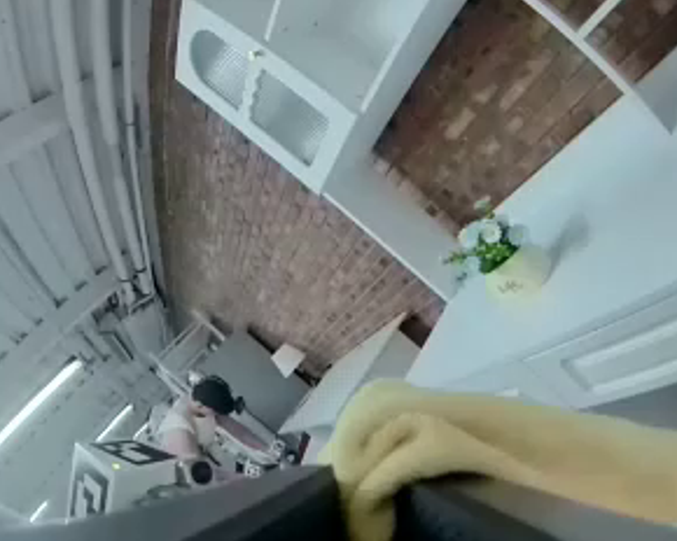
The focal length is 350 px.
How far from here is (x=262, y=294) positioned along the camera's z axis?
8.090ft

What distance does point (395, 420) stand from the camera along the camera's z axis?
10.0 cm

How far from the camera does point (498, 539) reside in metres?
0.055

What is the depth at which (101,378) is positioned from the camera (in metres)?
4.177

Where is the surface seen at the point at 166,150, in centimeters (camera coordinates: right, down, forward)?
(-107.6, -75.6, 206.7)

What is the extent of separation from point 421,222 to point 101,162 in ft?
6.716

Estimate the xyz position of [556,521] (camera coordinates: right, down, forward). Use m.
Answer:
(0.046, 0.054, 0.057)

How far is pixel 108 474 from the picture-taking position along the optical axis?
187mm

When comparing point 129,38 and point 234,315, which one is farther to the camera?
point 234,315

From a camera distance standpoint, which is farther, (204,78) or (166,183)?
(166,183)

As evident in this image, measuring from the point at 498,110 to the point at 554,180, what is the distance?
26.3 centimetres

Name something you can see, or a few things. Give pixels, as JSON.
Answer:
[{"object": "yellow cloth", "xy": [545, 453]}]

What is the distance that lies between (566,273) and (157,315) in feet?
14.201

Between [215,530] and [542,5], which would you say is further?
[542,5]

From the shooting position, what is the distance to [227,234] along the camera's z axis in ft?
7.309

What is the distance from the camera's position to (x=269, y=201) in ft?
5.861

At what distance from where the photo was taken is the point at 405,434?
0.318ft

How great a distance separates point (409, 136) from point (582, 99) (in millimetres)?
540
